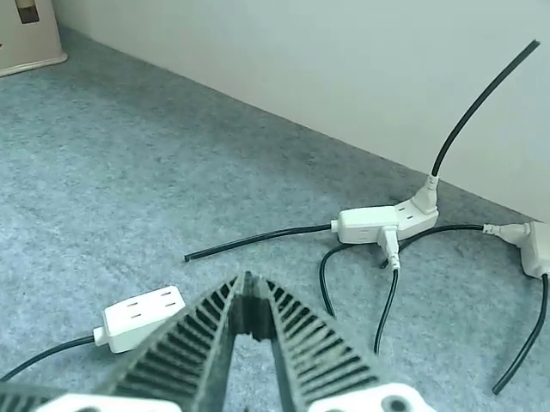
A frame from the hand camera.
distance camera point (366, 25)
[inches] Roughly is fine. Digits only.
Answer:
17
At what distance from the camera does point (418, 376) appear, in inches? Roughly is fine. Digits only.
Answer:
11
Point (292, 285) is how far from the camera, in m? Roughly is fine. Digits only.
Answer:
0.33
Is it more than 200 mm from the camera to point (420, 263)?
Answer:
yes
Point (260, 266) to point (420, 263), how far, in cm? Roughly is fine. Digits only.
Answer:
15
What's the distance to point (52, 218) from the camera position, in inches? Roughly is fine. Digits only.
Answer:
14
